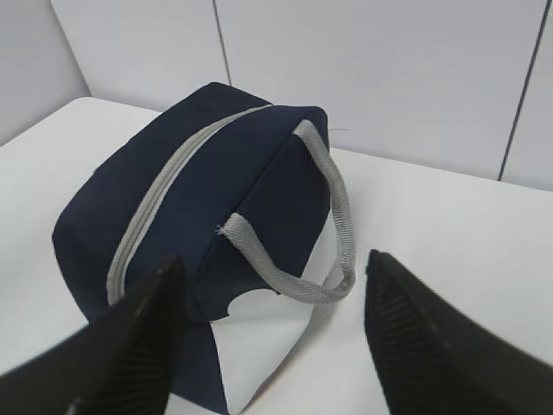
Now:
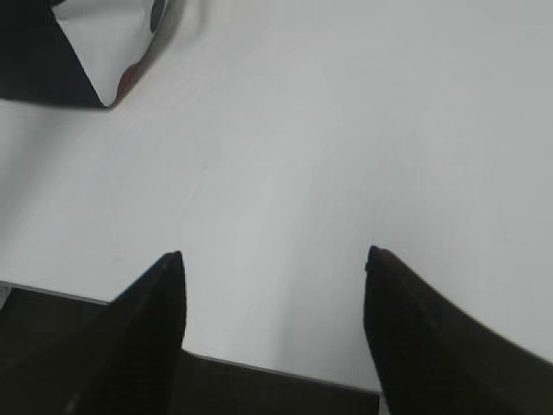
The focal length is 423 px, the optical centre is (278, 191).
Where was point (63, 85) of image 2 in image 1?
[199, 388]
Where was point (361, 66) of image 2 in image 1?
out of view
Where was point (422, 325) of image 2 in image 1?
on the gripper
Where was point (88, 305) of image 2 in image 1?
out of view
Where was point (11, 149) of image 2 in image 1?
out of view
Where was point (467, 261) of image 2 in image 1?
out of view
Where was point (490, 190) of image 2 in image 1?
out of view
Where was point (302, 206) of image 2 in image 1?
out of view
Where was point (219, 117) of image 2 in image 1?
out of view
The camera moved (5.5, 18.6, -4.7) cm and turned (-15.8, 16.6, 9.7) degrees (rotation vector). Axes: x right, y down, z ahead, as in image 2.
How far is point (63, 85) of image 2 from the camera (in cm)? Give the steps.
In image 1: (199, 388)
Lens distortion: small
With the camera's turn undone = (199, 388) rotated by (15.8, -16.6, -9.7) degrees = (101, 290)
Parallax in y = 290 - 85 = 205 px
Pixels from centre = 290 - 191 = 99 px
Depth = (focal length * move down - pixels from centre * move ahead) / parallax = (423 * 18.6 - 99 * (-4.7)) / 205 = (7867.8 - (-465.3)) / 205 = 8333.1 / 205 = 40.6 cm
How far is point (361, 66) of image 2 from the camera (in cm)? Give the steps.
In image 1: out of view, so can't triangulate
Estimated depth: about 46.0 cm
